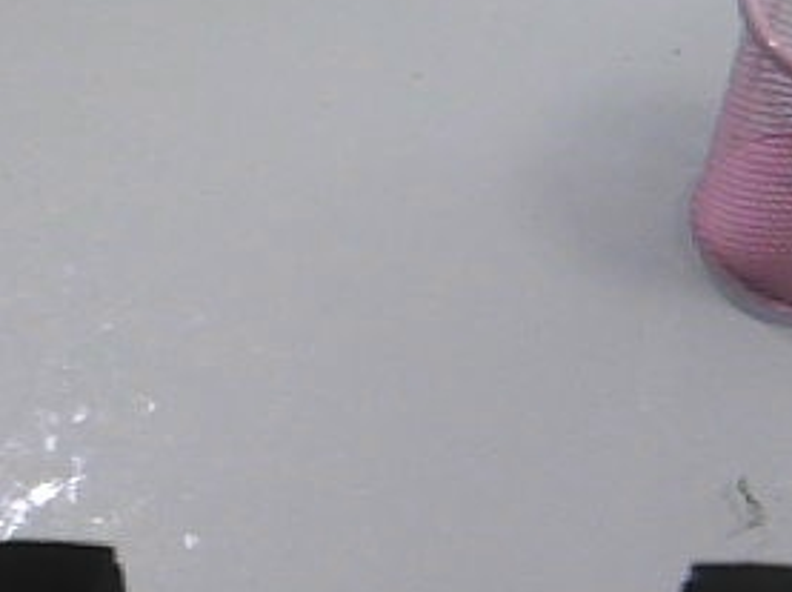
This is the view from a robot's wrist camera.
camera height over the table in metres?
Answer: The camera is at 0.360 meters.
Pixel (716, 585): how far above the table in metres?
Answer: It's 0.261 meters up.
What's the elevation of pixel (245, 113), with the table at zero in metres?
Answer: Its height is 0.000 meters.
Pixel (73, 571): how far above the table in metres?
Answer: Its height is 0.261 meters.
